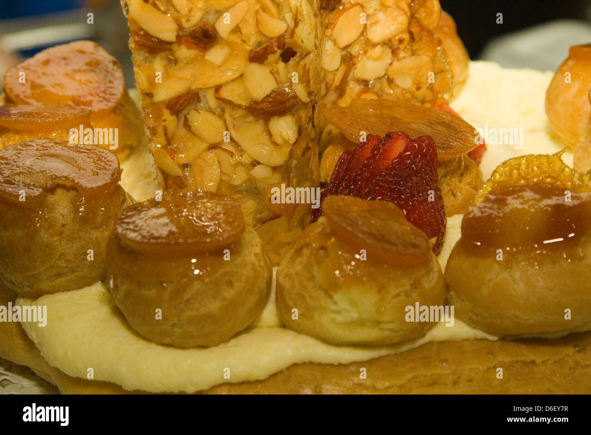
| object width the glazed choux pastry seen at (358, 275) | 4 centimeters |
| the sliced almond seen at (256, 139) width | 1 centimeter |
| lens-to-strawberry slice seen at (393, 180) distance | 25 centimeters |
| the glazed choux pastry seen at (358, 275) range from camera | 23 centimeters |
